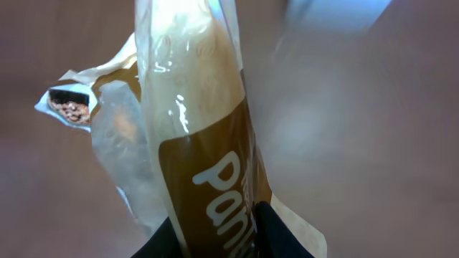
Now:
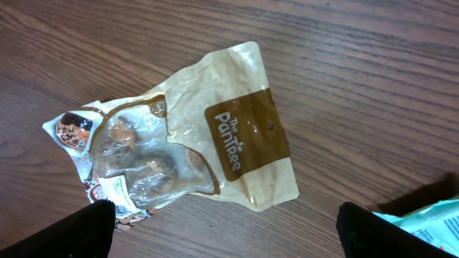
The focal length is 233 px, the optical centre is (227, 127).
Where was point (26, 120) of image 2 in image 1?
[10, 205]
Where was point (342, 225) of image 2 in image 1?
on the gripper
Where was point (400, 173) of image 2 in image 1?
out of view
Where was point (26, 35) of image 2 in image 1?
[36, 129]
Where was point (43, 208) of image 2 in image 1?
out of view
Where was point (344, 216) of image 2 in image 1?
on the gripper
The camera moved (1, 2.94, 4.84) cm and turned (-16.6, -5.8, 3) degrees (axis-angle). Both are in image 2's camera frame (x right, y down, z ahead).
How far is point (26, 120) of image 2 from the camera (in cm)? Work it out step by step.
Same point in image 1: (10, 205)
Lens distortion: small
Without the rotation = (10, 205) rotated by (16.6, 5.8, -3) degrees = (62, 141)
Parallax in x = 62 - 26 = 36 px
Pixels from centre = 62 - 227 = -165 px
Depth = (focal length * move right - pixels from centre * move ahead) / parallax = (233 * 1 - (-165) * 4.84) / 36 = (233 - (-798.6)) / 36 = 1031.6 / 36 = 28.7 cm
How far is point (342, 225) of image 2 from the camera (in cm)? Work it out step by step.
Same point in image 1: it moves with the camera, so can't triangulate
Depth by eye ≈ 9.1 cm
